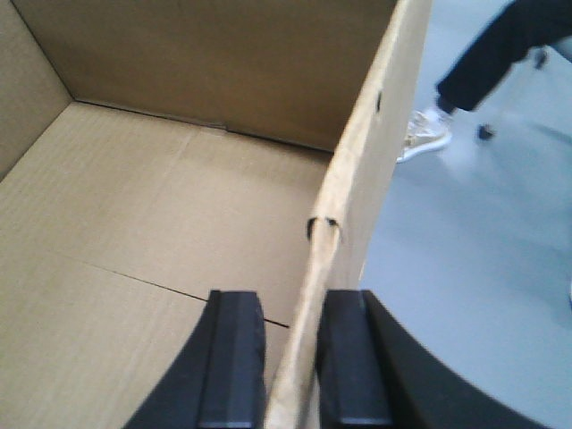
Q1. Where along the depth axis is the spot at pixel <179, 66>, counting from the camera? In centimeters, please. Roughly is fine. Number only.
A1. 34

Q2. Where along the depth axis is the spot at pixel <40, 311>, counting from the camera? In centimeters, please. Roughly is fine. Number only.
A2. 30

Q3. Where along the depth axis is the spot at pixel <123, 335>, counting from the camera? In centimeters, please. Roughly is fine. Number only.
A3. 29

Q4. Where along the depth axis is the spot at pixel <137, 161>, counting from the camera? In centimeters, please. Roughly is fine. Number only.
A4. 36

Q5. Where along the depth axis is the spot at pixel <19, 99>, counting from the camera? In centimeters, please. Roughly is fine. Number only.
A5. 35

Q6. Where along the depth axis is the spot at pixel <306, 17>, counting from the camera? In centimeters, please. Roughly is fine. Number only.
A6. 27

